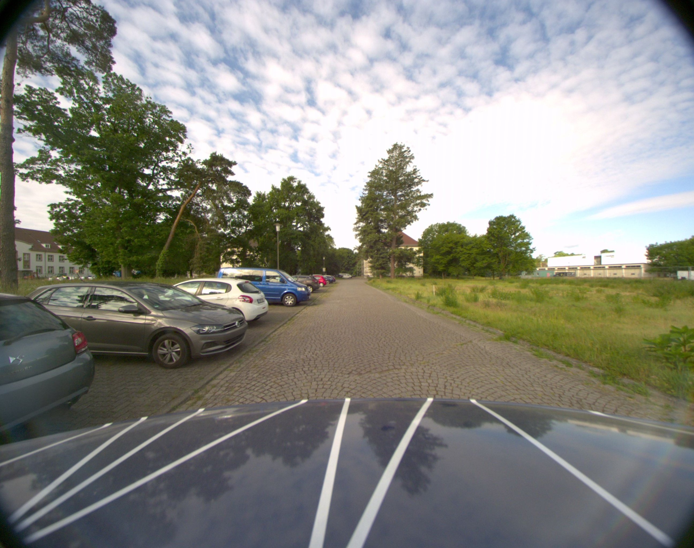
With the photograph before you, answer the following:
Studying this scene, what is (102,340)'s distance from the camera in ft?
13.2

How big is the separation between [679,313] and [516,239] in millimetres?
33426

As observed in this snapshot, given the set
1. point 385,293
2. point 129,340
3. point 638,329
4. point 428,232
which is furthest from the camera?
point 428,232

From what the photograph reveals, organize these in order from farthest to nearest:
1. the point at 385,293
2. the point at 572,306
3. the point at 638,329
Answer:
the point at 385,293 → the point at 572,306 → the point at 638,329

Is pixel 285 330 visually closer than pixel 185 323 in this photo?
No

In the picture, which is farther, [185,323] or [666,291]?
[666,291]

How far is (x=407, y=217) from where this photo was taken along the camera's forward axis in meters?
49.1

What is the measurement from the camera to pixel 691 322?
765cm

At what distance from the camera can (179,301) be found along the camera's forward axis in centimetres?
543

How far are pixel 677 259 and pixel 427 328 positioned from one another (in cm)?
12565

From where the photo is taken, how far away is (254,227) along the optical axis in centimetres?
5013

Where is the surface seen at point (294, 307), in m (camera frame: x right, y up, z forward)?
(-2.72, -1.53, 12.25)

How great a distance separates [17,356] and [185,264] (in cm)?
7403

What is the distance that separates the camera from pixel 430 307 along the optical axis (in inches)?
462

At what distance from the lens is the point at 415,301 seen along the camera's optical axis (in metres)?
14.2

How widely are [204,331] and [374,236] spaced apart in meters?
49.4

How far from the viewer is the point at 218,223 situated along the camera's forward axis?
3713 cm

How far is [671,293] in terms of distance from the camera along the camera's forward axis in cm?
1218

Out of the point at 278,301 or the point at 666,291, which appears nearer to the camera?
the point at 278,301

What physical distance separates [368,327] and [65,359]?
6.24 metres

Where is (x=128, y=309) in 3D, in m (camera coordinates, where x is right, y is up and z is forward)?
(-3.74, -0.56, 4.14)

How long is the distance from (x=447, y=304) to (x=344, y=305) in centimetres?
538

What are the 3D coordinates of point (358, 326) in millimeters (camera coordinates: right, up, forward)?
(338, -1592, 7845)
